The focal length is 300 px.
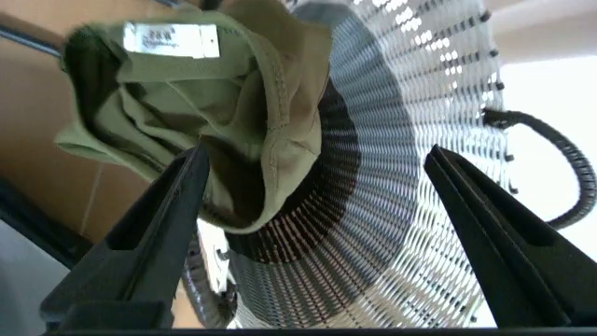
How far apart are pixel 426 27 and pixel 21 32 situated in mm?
583

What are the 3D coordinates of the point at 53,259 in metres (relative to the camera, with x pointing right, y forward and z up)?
(-0.300, 0.369, -0.112)

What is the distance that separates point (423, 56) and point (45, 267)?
528 millimetres

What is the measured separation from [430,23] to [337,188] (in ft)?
1.016

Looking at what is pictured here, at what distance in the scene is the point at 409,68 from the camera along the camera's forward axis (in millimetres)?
376

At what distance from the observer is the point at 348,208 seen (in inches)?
21.43

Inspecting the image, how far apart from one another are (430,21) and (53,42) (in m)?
0.556

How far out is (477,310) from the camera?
1.169 feet

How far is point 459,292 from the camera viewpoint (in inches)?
15.01

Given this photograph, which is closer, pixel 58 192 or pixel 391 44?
pixel 391 44

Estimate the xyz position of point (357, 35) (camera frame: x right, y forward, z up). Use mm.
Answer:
(81, 400, 177)

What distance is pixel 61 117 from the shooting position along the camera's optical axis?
506mm

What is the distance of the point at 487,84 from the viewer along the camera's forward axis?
1.000 ft

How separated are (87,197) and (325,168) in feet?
1.426

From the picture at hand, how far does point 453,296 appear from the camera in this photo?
1.264 feet

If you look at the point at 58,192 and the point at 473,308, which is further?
the point at 58,192

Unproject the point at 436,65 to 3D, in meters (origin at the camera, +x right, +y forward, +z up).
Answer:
(0.160, 0.346, 0.118)

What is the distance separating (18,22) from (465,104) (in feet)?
2.114

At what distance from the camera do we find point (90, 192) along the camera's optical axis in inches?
21.41

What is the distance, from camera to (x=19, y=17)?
45.6 cm
